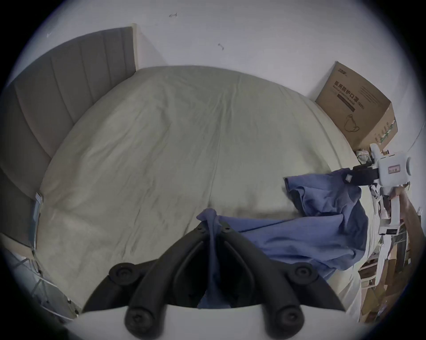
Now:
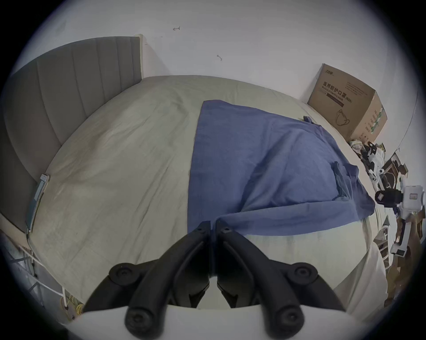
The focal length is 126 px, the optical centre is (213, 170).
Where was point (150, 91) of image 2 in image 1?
[138, 90]
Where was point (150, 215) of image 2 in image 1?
[127, 256]
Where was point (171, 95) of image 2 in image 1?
[159, 95]
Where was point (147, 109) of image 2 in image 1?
[129, 117]
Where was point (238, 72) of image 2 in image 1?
[242, 64]
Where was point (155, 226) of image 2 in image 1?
hidden
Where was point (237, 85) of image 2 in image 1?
[239, 80]
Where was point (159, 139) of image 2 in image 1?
[135, 165]
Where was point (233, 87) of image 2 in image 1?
[233, 82]
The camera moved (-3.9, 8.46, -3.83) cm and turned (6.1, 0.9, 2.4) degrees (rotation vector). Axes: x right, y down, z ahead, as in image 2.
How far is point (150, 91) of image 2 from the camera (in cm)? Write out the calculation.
Match in image 1: (138, 90)
Lens distortion: too large to triangulate
Depth: about 45.4 cm
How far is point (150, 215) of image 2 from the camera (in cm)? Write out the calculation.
Match in image 1: (127, 256)
Lens distortion: too large to triangulate
Depth: about 15.3 cm
